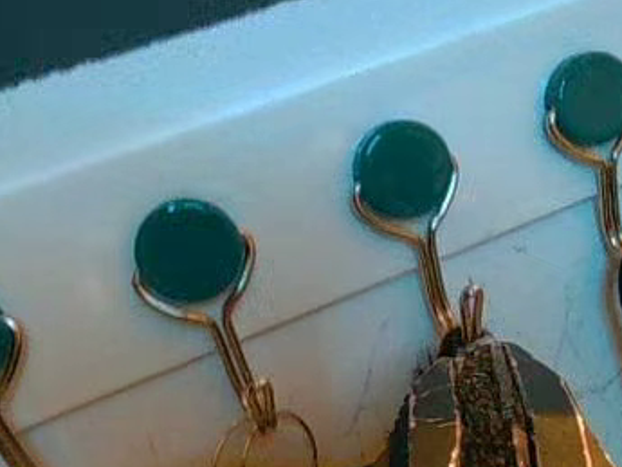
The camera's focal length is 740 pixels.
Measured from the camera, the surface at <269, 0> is 5.2 inches away.
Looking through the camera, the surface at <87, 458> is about 5.2 inches away.
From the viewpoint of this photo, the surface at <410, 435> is 3.3 inches away.
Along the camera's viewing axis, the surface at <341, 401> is 5.4 inches out.
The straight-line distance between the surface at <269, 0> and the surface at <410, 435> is 3.2 inches.
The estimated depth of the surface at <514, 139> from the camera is 5.4 inches.
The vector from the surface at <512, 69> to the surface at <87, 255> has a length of 3.3 inches.
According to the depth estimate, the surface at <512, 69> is 5.4 inches from the camera.
